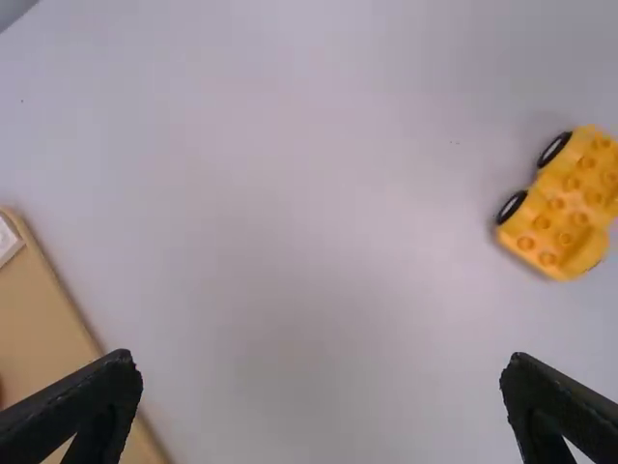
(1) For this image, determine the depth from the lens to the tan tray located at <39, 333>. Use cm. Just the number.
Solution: 30.0
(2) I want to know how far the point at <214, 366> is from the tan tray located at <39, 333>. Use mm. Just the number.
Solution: 149
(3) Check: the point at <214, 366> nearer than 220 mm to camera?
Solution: no
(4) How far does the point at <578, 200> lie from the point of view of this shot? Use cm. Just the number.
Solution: 24.0
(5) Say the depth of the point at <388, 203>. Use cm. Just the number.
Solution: 27.6
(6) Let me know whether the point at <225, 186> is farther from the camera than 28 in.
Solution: no
